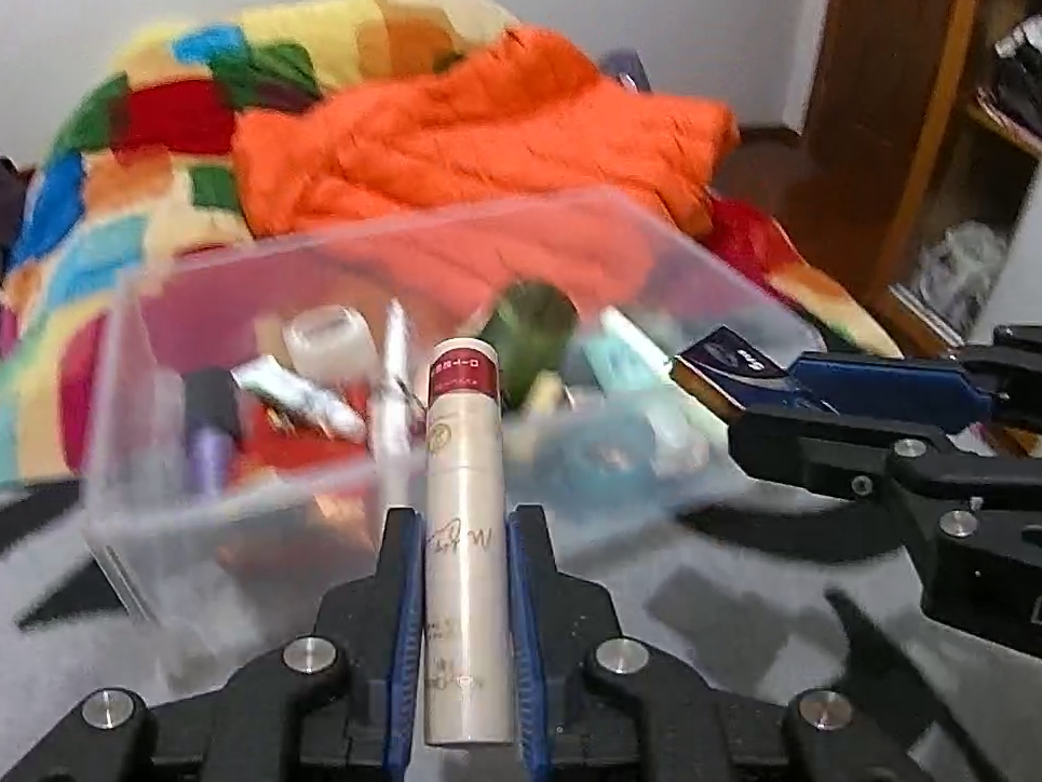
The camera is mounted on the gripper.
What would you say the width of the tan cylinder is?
1.4 cm
